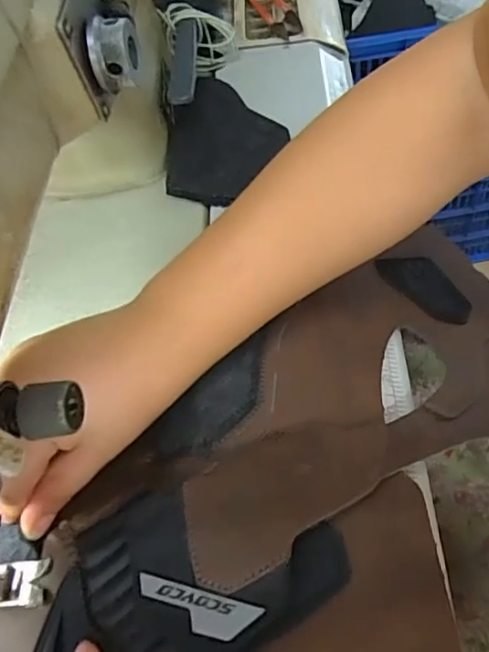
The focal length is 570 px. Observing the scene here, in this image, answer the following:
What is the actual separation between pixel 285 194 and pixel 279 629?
7.79 inches

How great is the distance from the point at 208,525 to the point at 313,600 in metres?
0.058

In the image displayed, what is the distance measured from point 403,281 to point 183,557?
224mm

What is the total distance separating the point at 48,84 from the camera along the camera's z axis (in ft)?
0.905

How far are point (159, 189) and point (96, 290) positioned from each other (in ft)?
0.295

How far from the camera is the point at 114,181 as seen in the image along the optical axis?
0.432m

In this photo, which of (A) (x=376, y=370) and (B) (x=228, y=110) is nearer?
(A) (x=376, y=370)

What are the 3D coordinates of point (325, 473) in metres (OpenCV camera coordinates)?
(0.043, 0.073, 0.299)

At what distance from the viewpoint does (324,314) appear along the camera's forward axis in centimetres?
35.4

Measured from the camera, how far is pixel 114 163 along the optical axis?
16.58 inches

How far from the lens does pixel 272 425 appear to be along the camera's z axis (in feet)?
1.045

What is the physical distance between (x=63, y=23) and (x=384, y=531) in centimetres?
28.8

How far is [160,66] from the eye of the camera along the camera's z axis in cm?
43.5

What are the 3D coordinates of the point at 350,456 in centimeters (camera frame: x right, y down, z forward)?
(5.6, 6.7, 30.5)

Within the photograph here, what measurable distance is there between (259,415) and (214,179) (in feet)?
0.593

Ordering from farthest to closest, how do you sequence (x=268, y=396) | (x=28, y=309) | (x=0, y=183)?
1. (x=28, y=309)
2. (x=268, y=396)
3. (x=0, y=183)

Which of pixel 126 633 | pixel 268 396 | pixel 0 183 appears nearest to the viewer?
pixel 0 183

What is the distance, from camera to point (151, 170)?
43.0cm

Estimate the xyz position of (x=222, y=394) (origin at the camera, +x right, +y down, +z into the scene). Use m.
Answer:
(-0.010, 0.036, 0.327)

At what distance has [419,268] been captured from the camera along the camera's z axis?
1.358 ft

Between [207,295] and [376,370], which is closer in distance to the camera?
[207,295]

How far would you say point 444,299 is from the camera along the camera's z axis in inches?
16.08

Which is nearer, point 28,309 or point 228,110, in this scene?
point 28,309
